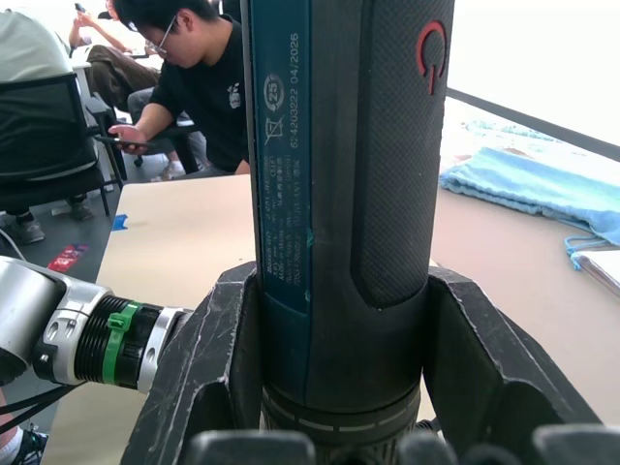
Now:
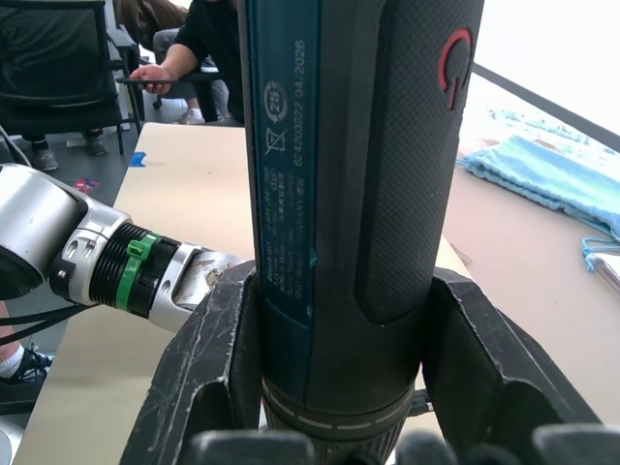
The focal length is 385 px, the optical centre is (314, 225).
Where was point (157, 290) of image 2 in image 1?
[142, 359]
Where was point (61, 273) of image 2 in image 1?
[44, 357]
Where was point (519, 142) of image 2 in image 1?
[490, 154]
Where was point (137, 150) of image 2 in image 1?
[118, 213]
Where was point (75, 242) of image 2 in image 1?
[55, 324]
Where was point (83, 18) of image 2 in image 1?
[57, 92]
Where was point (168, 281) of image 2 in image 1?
[152, 348]
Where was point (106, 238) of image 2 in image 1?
[86, 315]
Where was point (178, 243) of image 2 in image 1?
[160, 308]
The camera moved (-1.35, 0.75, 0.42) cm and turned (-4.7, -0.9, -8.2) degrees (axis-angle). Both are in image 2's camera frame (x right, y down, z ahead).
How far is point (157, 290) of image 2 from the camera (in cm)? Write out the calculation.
Match in image 1: (142, 359)
Lens distortion: small
With the camera's turn undone = (142, 359) rotated by (4.7, 0.9, 8.2) degrees = (138, 299)
Parallax in x = 138 - 157 = -19 px
Pixels from centre = 138 - 314 = -176 px
Depth = (focal length · move right - pixels from centre · move ahead) / parallax = (385 · (-1.35) - (-176) · 0.42) / (-19) = (-519.75 - (-73.92)) / (-19) = -445.83 / (-19) = 23.5 cm
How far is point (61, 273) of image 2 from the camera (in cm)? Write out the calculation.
Match in image 1: (44, 357)
Lens distortion: too large to triangulate
Depth ≈ 22.1 cm
